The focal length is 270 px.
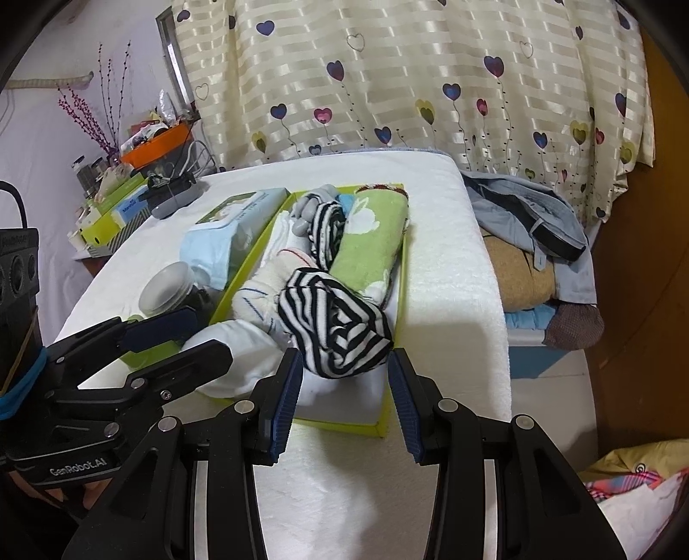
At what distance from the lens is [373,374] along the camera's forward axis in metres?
0.182

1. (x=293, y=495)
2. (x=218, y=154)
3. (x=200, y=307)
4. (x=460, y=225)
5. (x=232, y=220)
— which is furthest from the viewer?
(x=218, y=154)

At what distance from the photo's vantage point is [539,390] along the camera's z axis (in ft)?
2.279

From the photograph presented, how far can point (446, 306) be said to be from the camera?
0.212 meters

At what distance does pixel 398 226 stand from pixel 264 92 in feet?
2.126

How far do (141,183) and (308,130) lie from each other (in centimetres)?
55.9

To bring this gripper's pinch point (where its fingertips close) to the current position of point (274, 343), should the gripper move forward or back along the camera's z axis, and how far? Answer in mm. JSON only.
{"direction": "forward", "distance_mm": 42}

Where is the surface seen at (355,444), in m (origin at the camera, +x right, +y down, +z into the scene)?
(0.008, 0.101, 0.151)

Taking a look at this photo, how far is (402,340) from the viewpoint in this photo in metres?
0.199

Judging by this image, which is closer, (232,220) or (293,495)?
(293,495)

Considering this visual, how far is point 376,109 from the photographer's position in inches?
21.75

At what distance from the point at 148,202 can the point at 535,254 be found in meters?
0.889

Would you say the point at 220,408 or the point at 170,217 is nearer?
the point at 220,408

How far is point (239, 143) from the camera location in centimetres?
65.4

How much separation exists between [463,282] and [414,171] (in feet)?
0.861

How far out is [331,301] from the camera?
0.167 meters

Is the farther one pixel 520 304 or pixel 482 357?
pixel 520 304

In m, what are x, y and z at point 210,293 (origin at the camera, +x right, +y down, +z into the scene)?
(-0.136, 0.005, 0.250)

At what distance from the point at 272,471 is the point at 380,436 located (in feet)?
0.258

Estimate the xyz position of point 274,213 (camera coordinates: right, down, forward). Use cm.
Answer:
(-8.4, -9.3, 31.1)

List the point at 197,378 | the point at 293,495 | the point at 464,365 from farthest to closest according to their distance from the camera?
1. the point at 464,365
2. the point at 293,495
3. the point at 197,378

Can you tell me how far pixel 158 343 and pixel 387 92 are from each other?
2.277 feet

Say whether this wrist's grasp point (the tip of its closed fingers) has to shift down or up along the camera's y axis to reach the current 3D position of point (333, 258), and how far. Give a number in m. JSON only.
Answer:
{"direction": "up", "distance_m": 0.064}

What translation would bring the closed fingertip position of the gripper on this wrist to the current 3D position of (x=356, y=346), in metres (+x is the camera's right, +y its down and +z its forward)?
(0.007, -0.001, 0.031)

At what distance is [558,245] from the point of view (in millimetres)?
393

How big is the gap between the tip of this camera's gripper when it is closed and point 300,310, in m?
0.056

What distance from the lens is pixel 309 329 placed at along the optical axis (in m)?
0.171
